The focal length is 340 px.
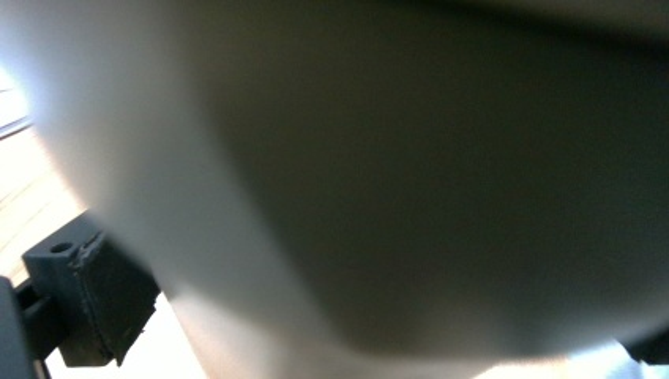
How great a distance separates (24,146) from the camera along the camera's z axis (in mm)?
189

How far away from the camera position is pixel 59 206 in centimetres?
16.4

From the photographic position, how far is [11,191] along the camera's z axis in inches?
6.54

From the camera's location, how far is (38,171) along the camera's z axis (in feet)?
0.583
